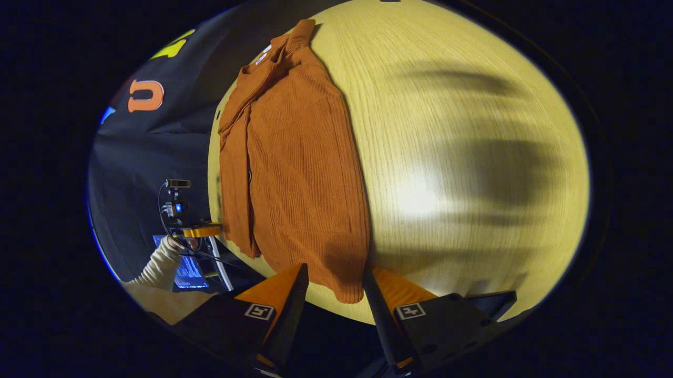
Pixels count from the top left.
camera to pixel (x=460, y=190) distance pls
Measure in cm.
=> The camera is 9.1 cm from pixel (x=460, y=190).
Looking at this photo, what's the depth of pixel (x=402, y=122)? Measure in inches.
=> That's 4.4 in.
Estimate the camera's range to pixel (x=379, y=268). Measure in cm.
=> About 12.8 cm.
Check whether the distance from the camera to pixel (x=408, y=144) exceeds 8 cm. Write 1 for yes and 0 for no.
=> 1
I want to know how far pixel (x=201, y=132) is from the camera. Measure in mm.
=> The camera is 732 mm from pixel (x=201, y=132).
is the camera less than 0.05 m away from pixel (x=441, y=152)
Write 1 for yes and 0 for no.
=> 0
